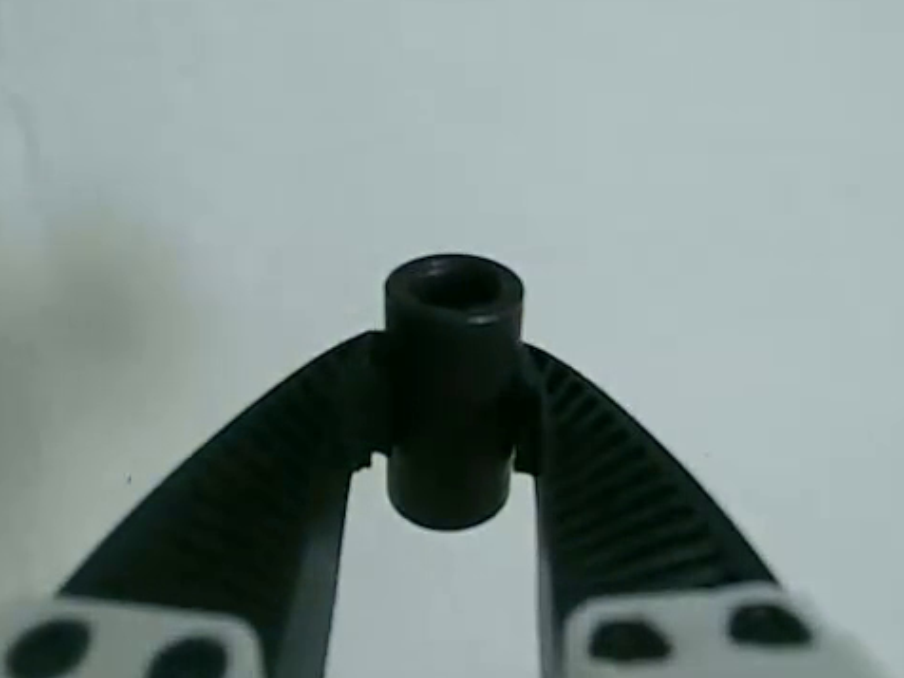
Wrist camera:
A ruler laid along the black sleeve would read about 0.04 meters.
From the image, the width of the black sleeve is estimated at 0.02 meters.
